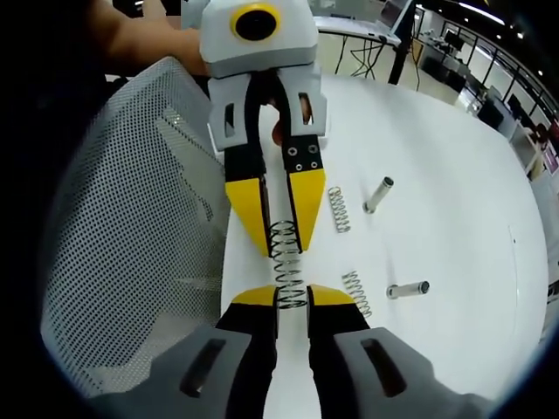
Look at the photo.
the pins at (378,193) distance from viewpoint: 16.8 cm
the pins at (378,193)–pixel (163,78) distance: 26.0 cm
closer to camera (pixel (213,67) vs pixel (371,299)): Pixel (213,67)
